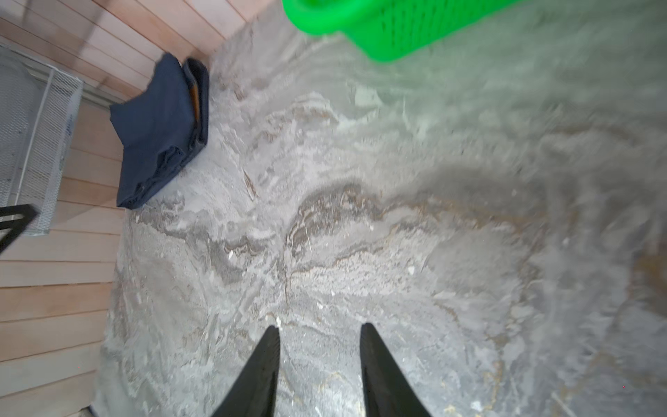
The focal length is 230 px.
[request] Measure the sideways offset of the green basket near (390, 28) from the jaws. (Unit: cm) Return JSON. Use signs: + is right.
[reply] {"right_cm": 6}
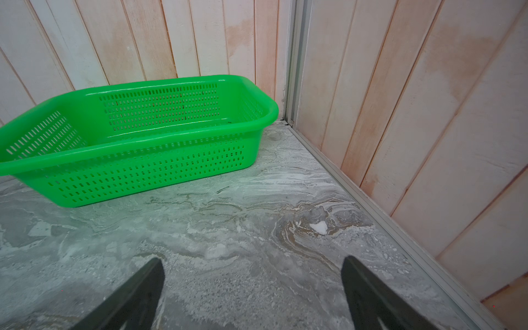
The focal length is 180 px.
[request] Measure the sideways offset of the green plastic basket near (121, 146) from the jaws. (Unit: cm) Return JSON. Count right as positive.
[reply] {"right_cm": -14}
